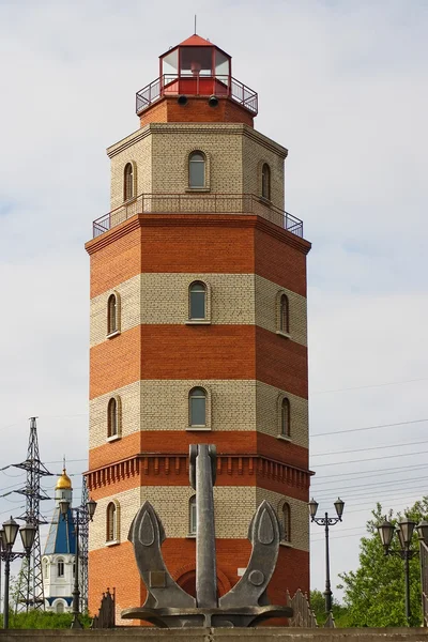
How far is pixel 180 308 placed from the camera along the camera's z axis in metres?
46.2

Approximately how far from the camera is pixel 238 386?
45.8 m

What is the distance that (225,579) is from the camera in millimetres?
44312

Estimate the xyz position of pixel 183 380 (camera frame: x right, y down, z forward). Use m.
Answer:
(-0.93, 1.81, 45.75)

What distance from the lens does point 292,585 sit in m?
46.4

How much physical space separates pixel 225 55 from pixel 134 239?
7.71m

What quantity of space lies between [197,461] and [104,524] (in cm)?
1684

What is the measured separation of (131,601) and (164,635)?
23.3 metres

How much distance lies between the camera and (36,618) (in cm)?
6066

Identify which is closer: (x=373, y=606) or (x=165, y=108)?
(x=165, y=108)

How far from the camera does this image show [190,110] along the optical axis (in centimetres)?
4897

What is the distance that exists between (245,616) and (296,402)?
2029 cm

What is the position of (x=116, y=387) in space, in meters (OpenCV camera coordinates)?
(-3.06, 2.09, 46.94)

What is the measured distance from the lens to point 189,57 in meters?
50.4

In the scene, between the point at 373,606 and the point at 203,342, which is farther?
the point at 373,606

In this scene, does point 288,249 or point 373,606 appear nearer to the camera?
point 288,249

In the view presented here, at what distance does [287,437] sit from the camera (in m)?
47.3

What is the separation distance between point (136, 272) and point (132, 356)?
2.67 metres

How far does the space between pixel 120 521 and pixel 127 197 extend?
10711 mm

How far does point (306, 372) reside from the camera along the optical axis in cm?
4897

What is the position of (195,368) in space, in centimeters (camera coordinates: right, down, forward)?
(-57, 145, 4581)
